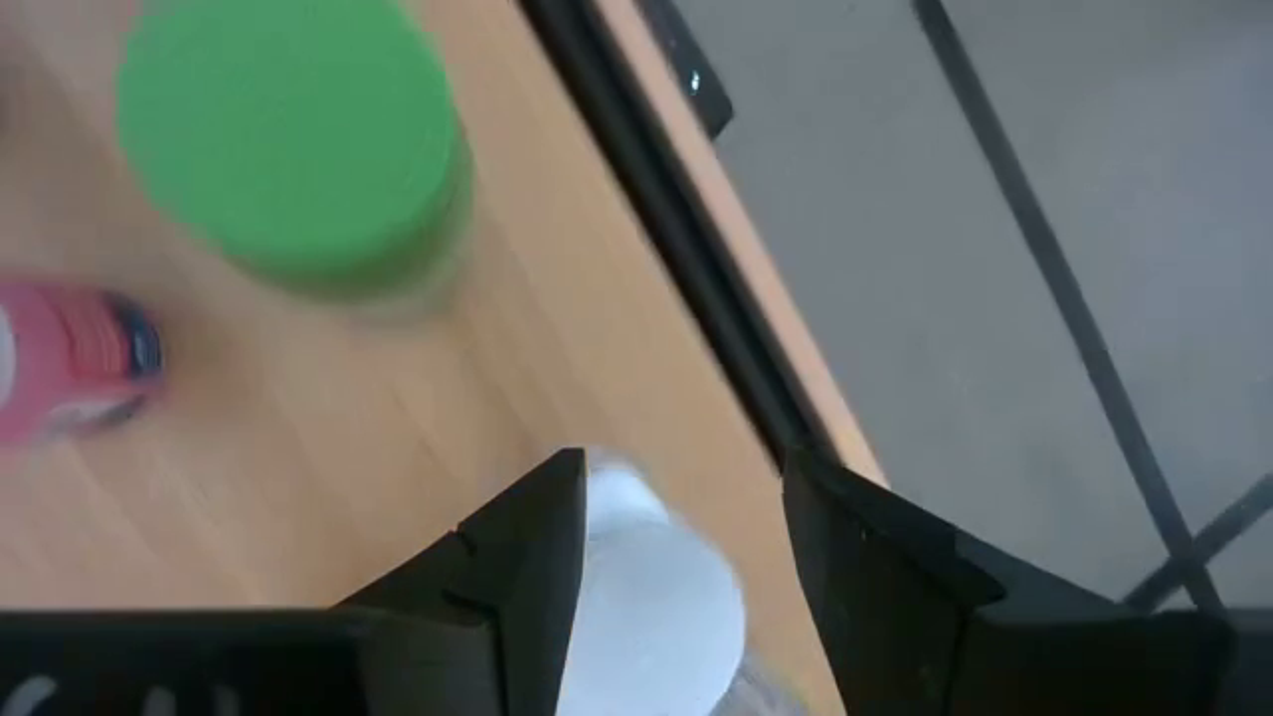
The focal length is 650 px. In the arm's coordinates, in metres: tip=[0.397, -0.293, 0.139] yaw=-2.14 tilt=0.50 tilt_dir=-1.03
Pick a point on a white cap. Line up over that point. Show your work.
White cap: at (657, 595)
Where the gripper would land: (597, 446)
Gap right in the image ≈ -0.004 m
Gap up in the image ≈ -0.023 m
Image right, in the arm's axes = (cos(yaw), sin(yaw)) = (cos(-2.14), sin(-2.14)) = (-0.539, -0.842)
Image up, in the arm's axes = (-sin(yaw), cos(yaw)) = (0.842, -0.539)
Move = gap right × image right + gap up × image up = -0.004 × (-0.539, -0.842) + (-0.023) × (0.842, -0.539) = (-0.017, 0.016) m
Target = tip + move = (0.397, -0.293) + (-0.017, 0.016) = (0.380, -0.277) m
Length of the move = √((-0.017)² + 0.016²) = 0.023 m
Lined up before moving (within 0.02 m)? 0.023 ≥ 0.02, so no
